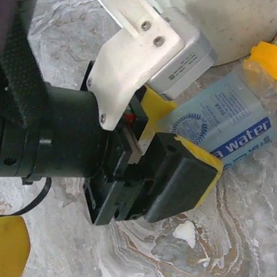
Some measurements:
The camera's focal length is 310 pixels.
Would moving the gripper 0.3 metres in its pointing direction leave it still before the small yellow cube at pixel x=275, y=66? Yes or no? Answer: No.
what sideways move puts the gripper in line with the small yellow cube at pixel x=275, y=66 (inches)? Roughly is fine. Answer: right: 3
